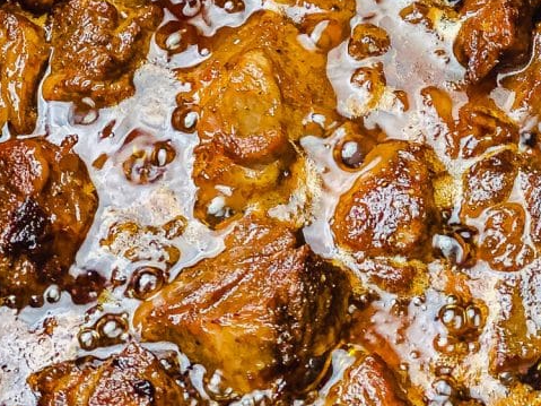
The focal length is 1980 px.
(1) How much jaw opening does the braised meat chunk near (x=254, y=308) require?
Solution: 5.2 centimeters.
